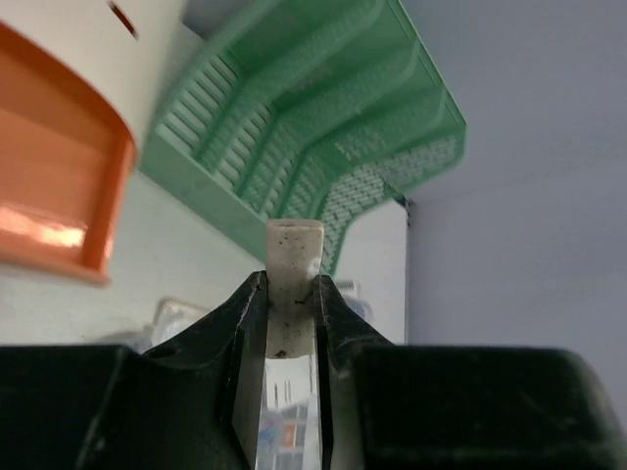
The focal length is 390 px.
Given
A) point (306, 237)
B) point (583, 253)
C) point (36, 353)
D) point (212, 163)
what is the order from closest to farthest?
point (36, 353) → point (306, 237) → point (212, 163) → point (583, 253)

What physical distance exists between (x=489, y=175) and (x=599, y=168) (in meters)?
0.204

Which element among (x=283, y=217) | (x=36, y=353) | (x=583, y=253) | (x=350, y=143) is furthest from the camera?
(x=583, y=253)

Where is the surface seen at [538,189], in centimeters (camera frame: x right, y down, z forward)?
(51.3, -10.9, 84.2)

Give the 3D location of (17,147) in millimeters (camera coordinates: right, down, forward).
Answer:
(-178, -56, 235)

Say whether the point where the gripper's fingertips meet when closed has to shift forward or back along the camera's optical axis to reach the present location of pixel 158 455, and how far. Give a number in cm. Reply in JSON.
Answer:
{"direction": "back", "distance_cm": 11.3}

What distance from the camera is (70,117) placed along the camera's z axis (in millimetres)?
260

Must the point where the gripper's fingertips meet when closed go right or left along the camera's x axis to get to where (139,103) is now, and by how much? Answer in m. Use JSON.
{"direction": "left", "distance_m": 0.108}

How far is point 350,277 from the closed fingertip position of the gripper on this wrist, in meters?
0.619

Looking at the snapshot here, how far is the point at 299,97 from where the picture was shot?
62.7cm

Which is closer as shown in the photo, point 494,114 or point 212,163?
point 212,163

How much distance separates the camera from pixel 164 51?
300 mm

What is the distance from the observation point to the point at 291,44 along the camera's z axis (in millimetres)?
541

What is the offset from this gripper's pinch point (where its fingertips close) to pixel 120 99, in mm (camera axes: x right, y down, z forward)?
(-108, -102, 85)

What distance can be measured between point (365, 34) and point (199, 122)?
258mm

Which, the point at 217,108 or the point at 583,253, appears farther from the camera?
the point at 583,253

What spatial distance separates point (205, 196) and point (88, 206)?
22.6cm

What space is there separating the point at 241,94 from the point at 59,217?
0.408m

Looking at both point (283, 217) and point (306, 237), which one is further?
point (283, 217)

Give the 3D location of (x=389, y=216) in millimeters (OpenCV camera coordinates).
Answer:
(196, -52, 908)

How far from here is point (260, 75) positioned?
57.3cm

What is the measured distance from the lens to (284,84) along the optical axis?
0.492 meters

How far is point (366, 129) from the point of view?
65.1 cm

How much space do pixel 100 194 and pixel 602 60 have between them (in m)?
0.673

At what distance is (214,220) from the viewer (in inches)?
20.80

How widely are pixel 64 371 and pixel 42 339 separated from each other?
0.428 metres

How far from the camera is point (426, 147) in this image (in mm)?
608
